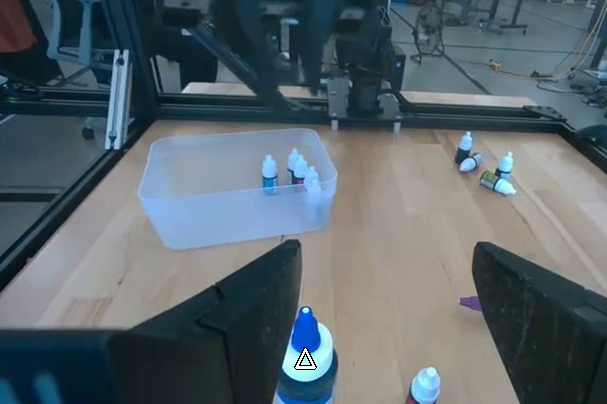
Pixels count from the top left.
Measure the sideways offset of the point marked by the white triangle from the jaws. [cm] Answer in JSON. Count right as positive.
{"right_cm": -3.6}
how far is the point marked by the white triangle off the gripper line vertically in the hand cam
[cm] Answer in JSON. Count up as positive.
{"up_cm": -8.0}
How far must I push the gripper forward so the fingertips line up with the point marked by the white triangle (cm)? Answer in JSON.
{"result_cm": 4.3}
